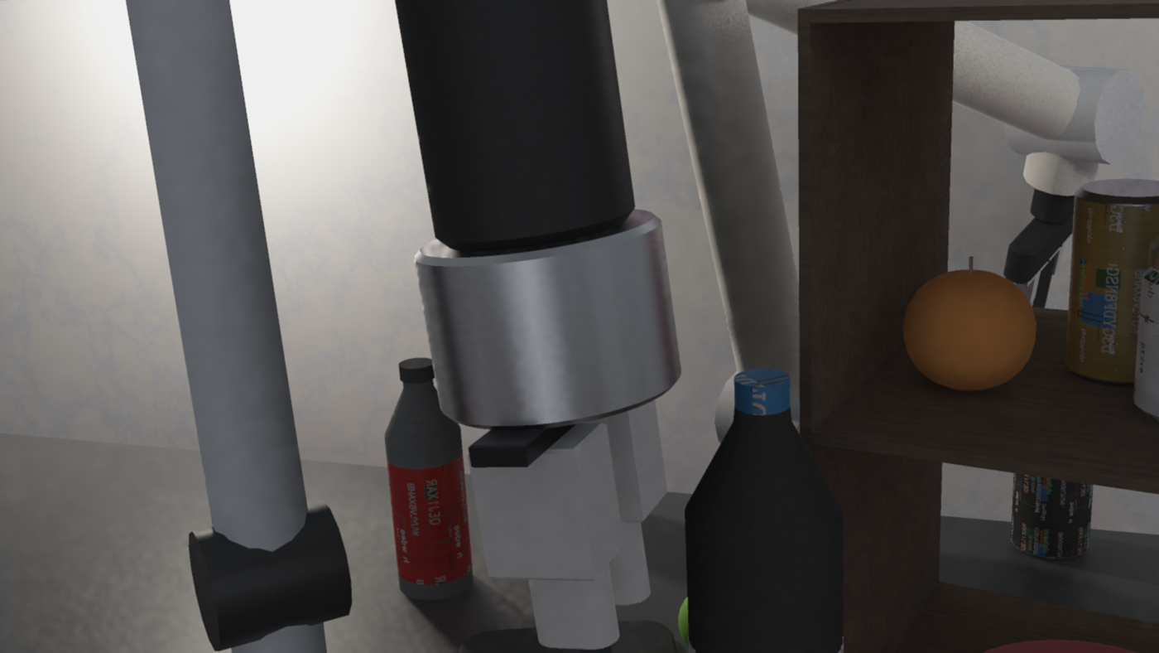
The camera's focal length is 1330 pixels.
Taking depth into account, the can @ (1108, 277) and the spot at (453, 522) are fifty-seven centimetres apart.
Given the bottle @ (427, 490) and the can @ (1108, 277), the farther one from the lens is the bottle.
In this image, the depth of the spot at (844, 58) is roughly seventy-eight centimetres.
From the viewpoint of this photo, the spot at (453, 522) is one hundred fourteen centimetres away.
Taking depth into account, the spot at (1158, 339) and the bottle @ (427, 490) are sixty centimetres apart.
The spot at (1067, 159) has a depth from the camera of one hundred twenty-five centimetres.
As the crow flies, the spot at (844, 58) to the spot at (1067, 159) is fifty-six centimetres.
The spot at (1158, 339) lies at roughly seventy-seven centimetres from the camera.
